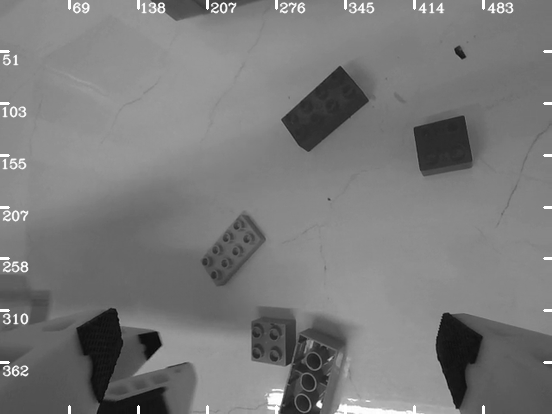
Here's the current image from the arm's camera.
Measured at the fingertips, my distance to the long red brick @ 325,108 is 20.8 cm.
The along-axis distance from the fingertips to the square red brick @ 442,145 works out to 14.8 cm.
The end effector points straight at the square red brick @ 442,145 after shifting 10.8 cm to the right and 0.9 cm up.
